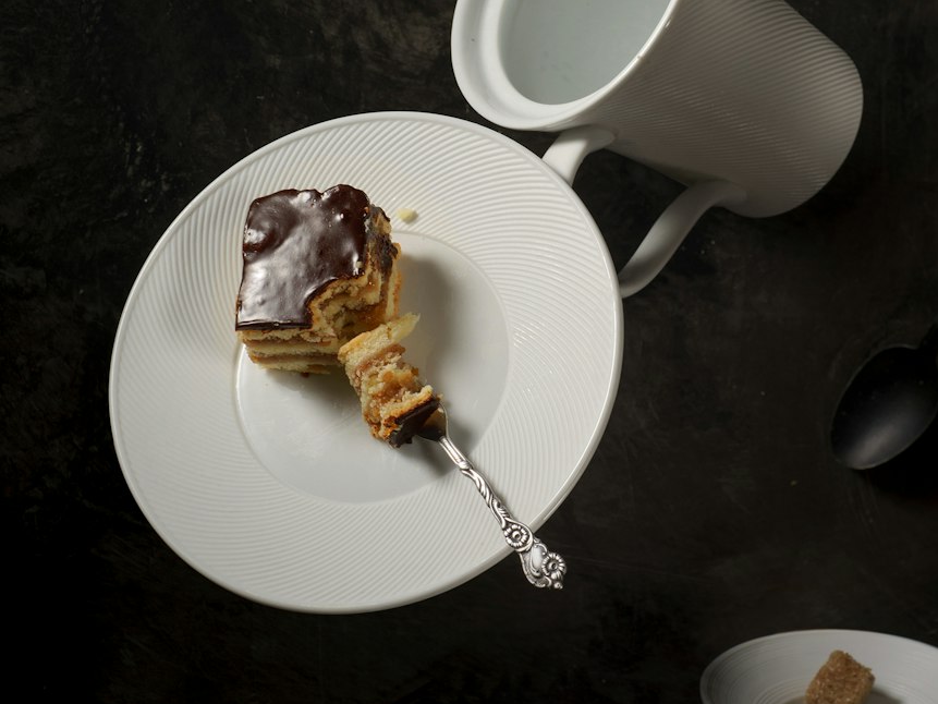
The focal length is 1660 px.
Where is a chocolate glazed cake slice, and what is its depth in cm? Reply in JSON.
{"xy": [314, 276], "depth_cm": 60.3}
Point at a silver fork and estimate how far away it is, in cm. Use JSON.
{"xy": [511, 528], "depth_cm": 58.6}
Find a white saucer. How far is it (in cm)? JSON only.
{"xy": [311, 436], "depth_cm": 62.8}
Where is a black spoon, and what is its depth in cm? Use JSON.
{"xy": [909, 367], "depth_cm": 75.4}
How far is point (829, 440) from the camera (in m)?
0.777
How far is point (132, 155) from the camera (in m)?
0.837
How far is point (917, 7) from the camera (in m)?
0.794
